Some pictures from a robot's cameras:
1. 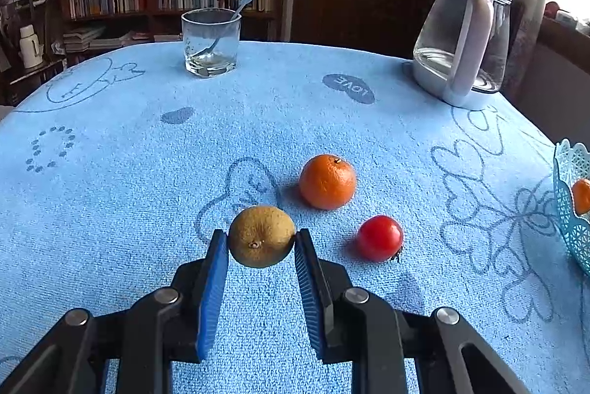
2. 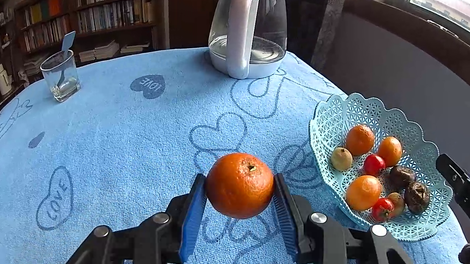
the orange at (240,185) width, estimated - 0.038 m
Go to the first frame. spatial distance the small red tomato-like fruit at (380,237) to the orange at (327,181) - 0.051 m
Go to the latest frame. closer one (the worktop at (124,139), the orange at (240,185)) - the orange
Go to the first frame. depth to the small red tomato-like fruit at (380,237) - 0.167 m
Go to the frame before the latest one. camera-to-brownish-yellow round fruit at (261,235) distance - 0.114 m
